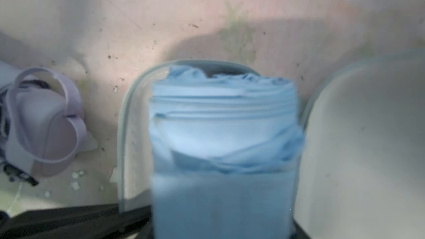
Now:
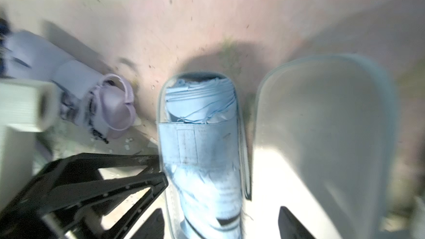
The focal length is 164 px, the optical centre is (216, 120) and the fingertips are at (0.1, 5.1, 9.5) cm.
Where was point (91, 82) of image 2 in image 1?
[0, 84]
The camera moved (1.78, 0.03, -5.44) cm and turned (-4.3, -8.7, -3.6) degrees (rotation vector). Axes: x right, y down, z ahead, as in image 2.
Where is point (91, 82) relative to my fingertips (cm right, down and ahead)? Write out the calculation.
Match in image 1: (0, 84)
Lens distortion: small
Corrected for the turn = (0, 84) rotated by (4.3, 8.7, 3.6) degrees = (56, 67)
Disparity in x = 56 - 91 = -35 px
Pixels from centre = 56 - 216 = -160 px
Depth = (focal length · move right - pixels from centre · move ahead) / disparity = (164 · 1.78 - (-160) · (-5.44)) / (-35) = (291.92 - 870.4) / (-35) = -578.48 / (-35) = 16.5 cm
Right of the camera ≈ -12.7 cm
Down from the camera ≈ -3.6 cm
From the fingertips = (right, down, depth) - fingertips = (-12.7, -3.6, 16.5) - (0.1, 5.1, 9.5) = (-12.8, -8.7, 7.0) cm
Would closing now pinch that exact spot? no
